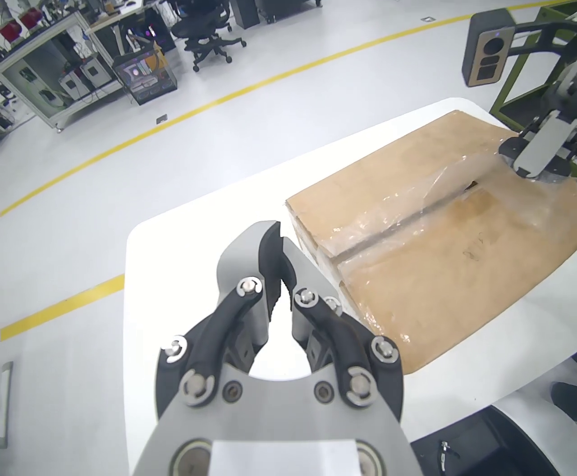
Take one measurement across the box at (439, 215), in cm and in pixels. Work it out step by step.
Physical size: about 24.2 cm
Edges: (389, 144), (505, 309)
Size in pixels = sqrt((505 - 389)^2 + (309 - 144)^2) = 202 px
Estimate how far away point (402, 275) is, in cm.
22.1
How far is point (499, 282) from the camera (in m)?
0.201
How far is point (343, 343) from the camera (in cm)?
7.1
